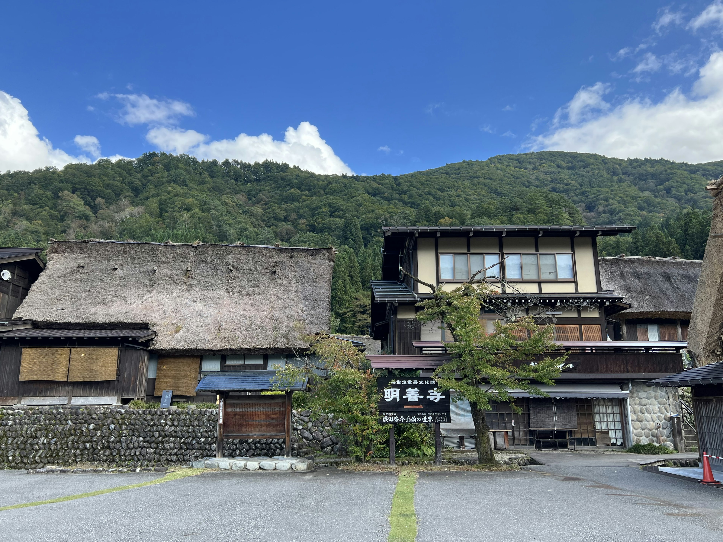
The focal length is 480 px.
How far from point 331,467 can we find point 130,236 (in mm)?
48094

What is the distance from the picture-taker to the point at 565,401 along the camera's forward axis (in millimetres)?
15938

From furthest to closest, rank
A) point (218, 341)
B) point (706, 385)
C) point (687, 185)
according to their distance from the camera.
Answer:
1. point (687, 185)
2. point (218, 341)
3. point (706, 385)

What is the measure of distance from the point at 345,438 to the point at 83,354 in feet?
33.4

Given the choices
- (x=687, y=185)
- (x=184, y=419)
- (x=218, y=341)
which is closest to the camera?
(x=184, y=419)

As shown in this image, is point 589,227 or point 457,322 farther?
point 589,227

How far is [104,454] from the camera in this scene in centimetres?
1482

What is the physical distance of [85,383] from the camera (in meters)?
16.7

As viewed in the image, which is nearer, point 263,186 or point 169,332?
point 169,332

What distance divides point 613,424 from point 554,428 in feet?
7.02

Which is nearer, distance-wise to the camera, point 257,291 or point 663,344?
point 663,344

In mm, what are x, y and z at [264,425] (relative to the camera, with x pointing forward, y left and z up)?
(13109, 2678, -4256)

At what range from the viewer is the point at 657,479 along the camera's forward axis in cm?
1038

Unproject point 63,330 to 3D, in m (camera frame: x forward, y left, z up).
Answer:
(17.41, 10.86, -2.17)

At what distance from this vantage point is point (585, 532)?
5.97m

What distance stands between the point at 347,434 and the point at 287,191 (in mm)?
66180

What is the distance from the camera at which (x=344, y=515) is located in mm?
7066

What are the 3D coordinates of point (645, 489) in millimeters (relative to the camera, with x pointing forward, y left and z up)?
(9102, -5422, -4176)

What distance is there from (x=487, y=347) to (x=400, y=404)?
264cm

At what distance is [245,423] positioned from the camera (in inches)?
516

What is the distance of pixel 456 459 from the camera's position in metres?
12.6

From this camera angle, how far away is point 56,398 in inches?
653

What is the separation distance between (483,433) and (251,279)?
12548 millimetres
